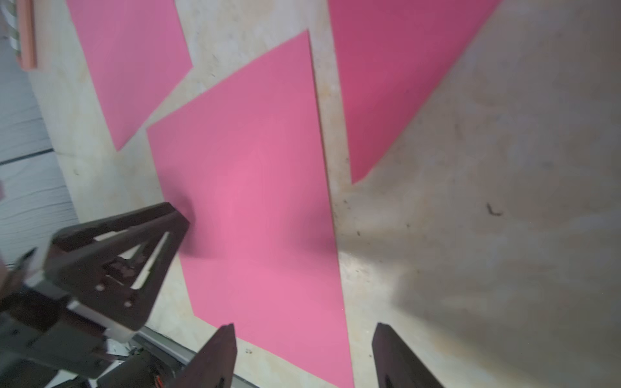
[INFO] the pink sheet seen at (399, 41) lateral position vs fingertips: right: 3 cm
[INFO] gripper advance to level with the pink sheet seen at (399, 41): 3 cm
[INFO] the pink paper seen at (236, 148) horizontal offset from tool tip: left: 5 cm
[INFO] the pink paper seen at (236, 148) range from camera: 14 cm
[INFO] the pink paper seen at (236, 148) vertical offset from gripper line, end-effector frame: up: 6 cm
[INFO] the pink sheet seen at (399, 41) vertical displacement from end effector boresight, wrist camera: up: 10 cm
